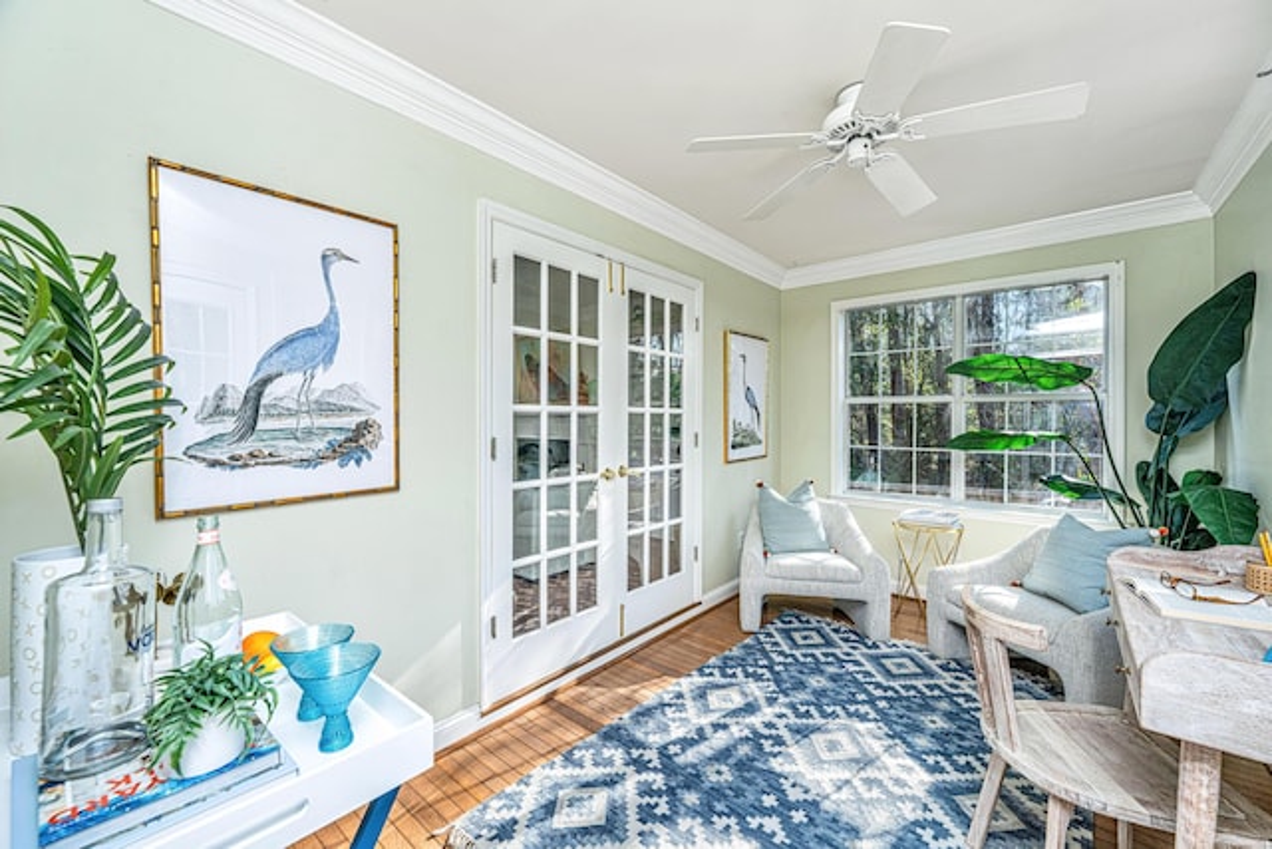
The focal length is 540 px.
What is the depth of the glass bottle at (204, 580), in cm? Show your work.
Edge pixels: (206, 515), (201, 655)
Actual size ≈ 27.4 cm
Size in the image = √((206 − 201)² + (655 − 515)²) = 140 px
Distance = focal length × actual size ÷ size in the image = 540 × 27.4 ÷ 140 = 105.7 cm
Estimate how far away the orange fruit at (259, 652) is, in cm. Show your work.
Edge pixels: (265, 629), (265, 674)
Actual size ≈ 10.2 cm
Size in the image = 674 − 629 = 45 px
Distance = focal length × actual size ÷ size in the image = 540 × 10.2 ÷ 45 = 122.4 cm
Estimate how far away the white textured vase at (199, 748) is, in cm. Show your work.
Edge pixels: (175, 778), (241, 724)
Actual size ≈ 13.5 cm
Size in the image = √((241 − 175)² + (778 − 724)²) = 85 px
Distance = focal length × actual size ÷ size in the image = 540 × 13.5 ÷ 85 = 85.8 cm
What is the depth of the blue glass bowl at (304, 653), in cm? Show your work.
Edge pixels: (312, 624), (312, 721)
Actual size ≈ 20.3 cm
Size in the image = 721 − 624 = 97 px
Distance = focal length × actual size ÷ size in the image = 540 × 20.3 ÷ 97 = 113.0 cm
